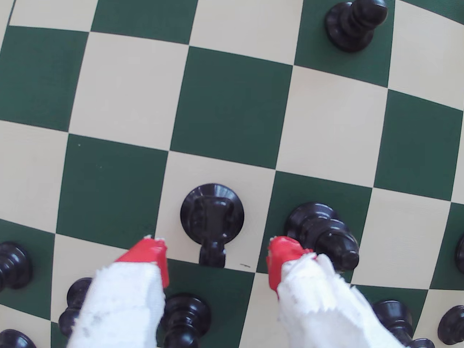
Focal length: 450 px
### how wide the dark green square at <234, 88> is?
approximately 3.6 centimetres

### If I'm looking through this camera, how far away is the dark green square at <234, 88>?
approximately 15.1 centimetres

